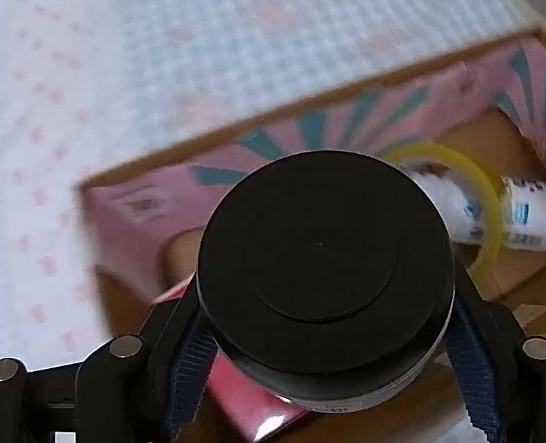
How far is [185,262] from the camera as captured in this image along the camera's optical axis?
0.315 metres

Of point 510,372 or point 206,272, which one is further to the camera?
point 206,272

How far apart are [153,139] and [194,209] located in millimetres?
99

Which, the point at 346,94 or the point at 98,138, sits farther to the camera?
the point at 98,138

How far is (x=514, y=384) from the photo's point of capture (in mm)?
69

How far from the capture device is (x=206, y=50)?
378 millimetres

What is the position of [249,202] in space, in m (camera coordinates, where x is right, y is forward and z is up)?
(-0.006, 0.103, 0.004)

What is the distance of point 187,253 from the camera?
0.315 meters

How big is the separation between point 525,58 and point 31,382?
33.6 cm

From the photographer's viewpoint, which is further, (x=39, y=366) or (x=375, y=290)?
(x=39, y=366)

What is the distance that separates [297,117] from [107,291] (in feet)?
0.483

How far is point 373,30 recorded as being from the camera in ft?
1.212

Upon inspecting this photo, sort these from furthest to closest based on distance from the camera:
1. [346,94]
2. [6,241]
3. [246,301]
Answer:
[6,241]
[346,94]
[246,301]

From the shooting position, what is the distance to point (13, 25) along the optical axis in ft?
1.405

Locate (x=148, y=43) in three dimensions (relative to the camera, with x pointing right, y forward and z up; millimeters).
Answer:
(-127, 394, 171)

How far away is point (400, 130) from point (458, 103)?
0.051 metres

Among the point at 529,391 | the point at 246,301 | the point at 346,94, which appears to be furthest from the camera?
the point at 346,94

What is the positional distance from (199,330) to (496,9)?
0.432 m

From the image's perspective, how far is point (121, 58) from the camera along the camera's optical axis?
15.44 inches

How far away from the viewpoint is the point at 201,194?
10.97 inches

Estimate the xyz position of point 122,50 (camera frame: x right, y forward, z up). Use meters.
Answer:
(-0.155, 0.396, 0.164)

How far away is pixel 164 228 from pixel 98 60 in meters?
0.216

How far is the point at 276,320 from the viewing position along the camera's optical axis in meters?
0.088
